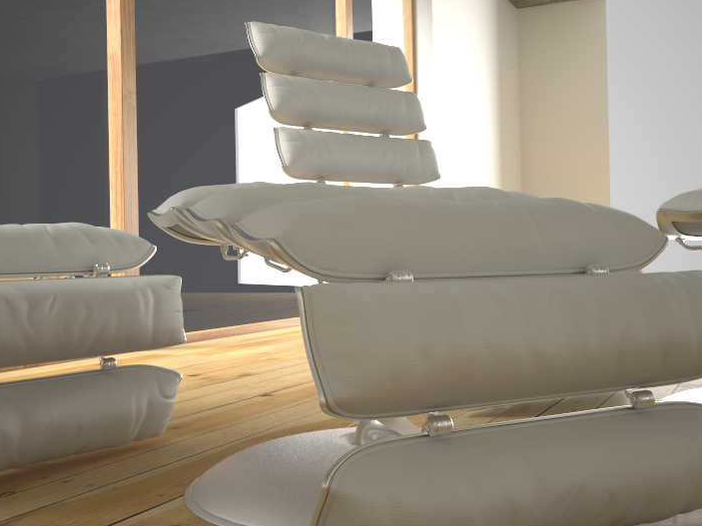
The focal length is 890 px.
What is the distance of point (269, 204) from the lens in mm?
1065

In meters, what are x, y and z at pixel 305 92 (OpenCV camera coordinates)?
(-0.12, -0.45, 2.33)

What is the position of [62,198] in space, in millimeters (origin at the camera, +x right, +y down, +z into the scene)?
(-968, -218, 2953)

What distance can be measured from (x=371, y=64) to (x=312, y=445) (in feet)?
5.11

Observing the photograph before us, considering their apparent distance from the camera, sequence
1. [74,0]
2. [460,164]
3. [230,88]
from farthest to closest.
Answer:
[460,164], [230,88], [74,0]

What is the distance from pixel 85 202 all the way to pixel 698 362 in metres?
2.44

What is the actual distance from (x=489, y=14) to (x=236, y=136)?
12.0 ft

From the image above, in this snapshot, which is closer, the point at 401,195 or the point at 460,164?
the point at 401,195

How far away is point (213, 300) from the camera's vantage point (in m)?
3.73

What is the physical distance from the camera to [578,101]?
7417 mm

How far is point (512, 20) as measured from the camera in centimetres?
749

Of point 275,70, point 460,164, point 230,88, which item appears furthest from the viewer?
point 460,164

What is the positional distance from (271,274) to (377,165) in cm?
183

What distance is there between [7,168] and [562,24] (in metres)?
5.78

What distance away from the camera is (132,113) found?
3.25 meters

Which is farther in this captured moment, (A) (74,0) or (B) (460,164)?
(B) (460,164)

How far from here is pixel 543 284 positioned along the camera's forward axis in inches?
36.9

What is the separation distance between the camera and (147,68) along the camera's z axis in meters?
3.36

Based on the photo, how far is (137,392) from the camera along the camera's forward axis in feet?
4.86

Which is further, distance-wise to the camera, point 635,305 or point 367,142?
point 367,142

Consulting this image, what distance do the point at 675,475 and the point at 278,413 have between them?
1029 millimetres

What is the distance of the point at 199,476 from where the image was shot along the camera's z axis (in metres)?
1.31

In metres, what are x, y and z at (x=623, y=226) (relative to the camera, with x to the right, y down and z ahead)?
(0.34, -0.05, 1.12)
